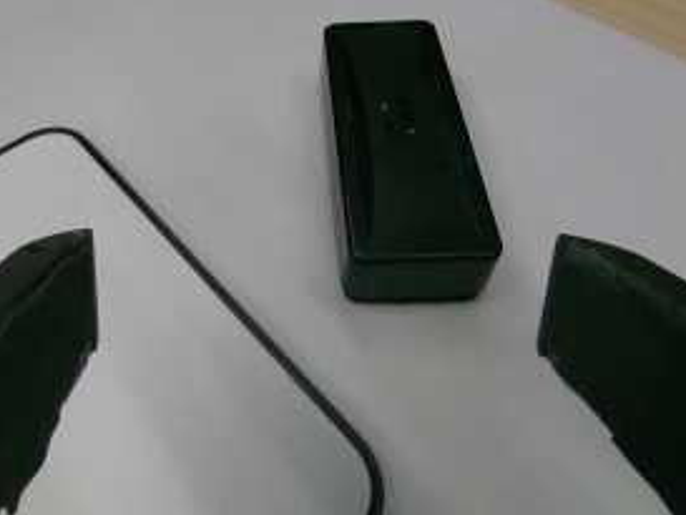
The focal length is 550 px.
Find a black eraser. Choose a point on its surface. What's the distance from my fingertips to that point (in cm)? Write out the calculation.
Where the fingertips would meet: pixel (306, 247), depth ≈ 11.2 cm
Black eraser: pixel (413, 212), depth ≈ 17.8 cm
Forward = object depth − fingertip depth = 17.8 − 11.2 = 6.6 cm
Right of the fingertips ≈ 4.0 cm
Down from the fingertips ≈ -0.8 cm
Straight-line distance = √(forward² + right² + down²) = √(6.6² + 4.0² + (-0.8)²) = 7.8 cm
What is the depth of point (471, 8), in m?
0.287
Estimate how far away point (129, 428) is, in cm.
16.6
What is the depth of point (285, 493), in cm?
15.3
